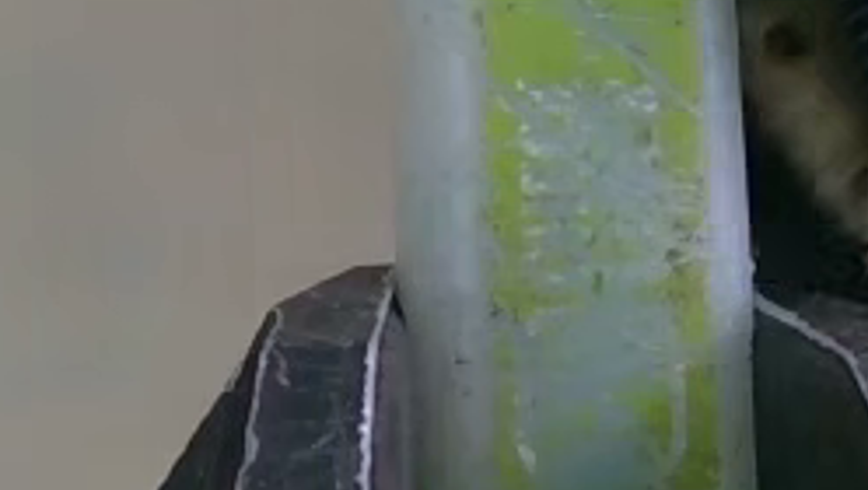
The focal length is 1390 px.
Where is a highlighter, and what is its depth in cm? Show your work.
Position in the image: (565, 169)
Opposite edges: (397, 287), (750, 280)
Size in pixels = sqrt((750 - 397)^2 + (287 - 280)^2) = 353 px
Physical size: about 2.4 cm
Distance = focal length * physical size / size in pixels = 1390 * 2.4 / 353 = 9.5 cm
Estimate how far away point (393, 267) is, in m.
0.097
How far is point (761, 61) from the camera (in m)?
0.107
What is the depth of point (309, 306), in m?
0.091
